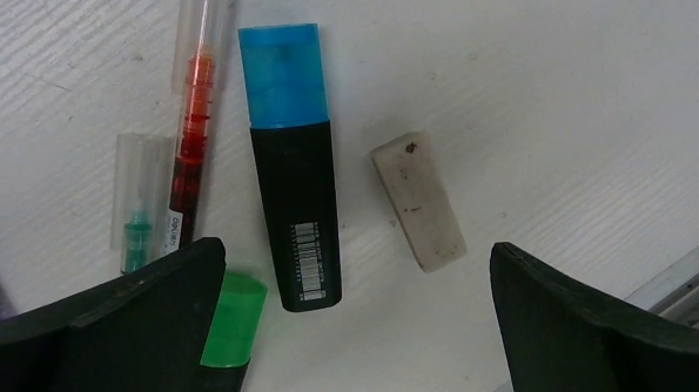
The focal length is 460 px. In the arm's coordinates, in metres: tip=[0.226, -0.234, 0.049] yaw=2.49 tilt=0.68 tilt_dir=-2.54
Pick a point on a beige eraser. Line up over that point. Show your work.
Beige eraser: at (403, 161)
Going straight down, the gripper lands at: (341, 226)
Gap right in the image ≈ 0.023 m
Gap up in the image ≈ 0.024 m
Image right, in the arm's axes = (cos(yaw), sin(yaw)) = (cos(2.49), sin(2.49)) = (-0.795, 0.606)
Image up, in the arm's axes = (-sin(yaw), cos(yaw)) = (-0.606, -0.795)
Move = gap right · image right + gap up · image up = 0.023 · (-0.795, 0.606) + 0.024 · (-0.606, -0.795) = (-0.033, -0.005) m
Target = tip + move = (0.226, -0.234) + (-0.033, -0.005) = (0.193, -0.239) m
Length of the move = √((-0.033)² + (-0.005)²) = 0.033 m
Already lined up (within 0.02 m)? 0.033 ≥ 0.02, so no
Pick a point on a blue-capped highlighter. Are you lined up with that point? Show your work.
Blue-capped highlighter: at (290, 128)
Going straight down, the gripper lands at: (341, 226)
Gap right in the image ≈ -0.018 m
Gap up in the image ≈ 0.037 m
Image right, in the arm's axes = (cos(yaw), sin(yaw)) = (cos(2.49), sin(2.49)) = (-0.795, 0.606)
Image up, in the arm's axes = (-sin(yaw), cos(yaw)) = (-0.606, -0.795)
Move = gap right · image right + gap up · image up = -0.018 · (-0.795, 0.606) + 0.037 · (-0.606, -0.795) = (-0.008, -0.040) m
Target = tip + move = (0.226, -0.234) + (-0.008, -0.040) = (0.218, -0.274) m
Length of the move = √((-0.008)² + (-0.040)²) = 0.041 m
Lined up (within 0.02 m)? 0.041 ≥ 0.02, so no
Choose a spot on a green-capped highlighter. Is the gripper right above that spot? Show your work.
Green-capped highlighter: at (217, 380)
Going straight down, the gripper lands at: (341, 226)
Gap right in the image ≈ -0.049 m
Gap up in the image ≈ -0.058 m
Image right, in the arm's axes = (cos(yaw), sin(yaw)) = (cos(2.49), sin(2.49)) = (-0.795, 0.606)
Image up, in the arm's axes = (-sin(yaw), cos(yaw)) = (-0.606, -0.795)
Move = gap right · image right + gap up · image up = -0.049 · (-0.795, 0.606) + (-0.058) · (-0.606, -0.795) = (0.074, 0.016) m
Target = tip + move = (0.226, -0.234) + (0.074, 0.016) = (0.300, -0.218) m
Length of the move = √(0.074² + 0.016²) = 0.076 m
Lined up (within 0.02 m)? 0.076 ≥ 0.02, so no
